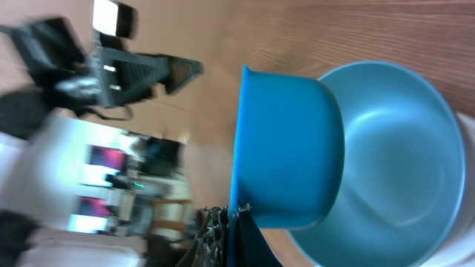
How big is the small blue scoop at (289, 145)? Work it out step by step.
Physical size: about 7.0 cm
Endpoints: (281, 228), (296, 76)
Apparent size = sqrt((296 - 281)^2 + (228 - 76)^2) = 153 px
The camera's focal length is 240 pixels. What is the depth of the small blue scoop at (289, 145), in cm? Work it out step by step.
Depth = focal length * physical size / apparent size = 240 * 7.0 / 153 = 11.0 cm
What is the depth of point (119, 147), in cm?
289.8
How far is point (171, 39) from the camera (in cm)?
86.8
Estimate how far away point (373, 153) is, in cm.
24.1
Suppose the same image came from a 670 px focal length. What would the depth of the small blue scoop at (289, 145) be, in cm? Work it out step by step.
Depth = focal length * physical size / apparent size = 670 * 7.0 / 153 = 30.7 cm
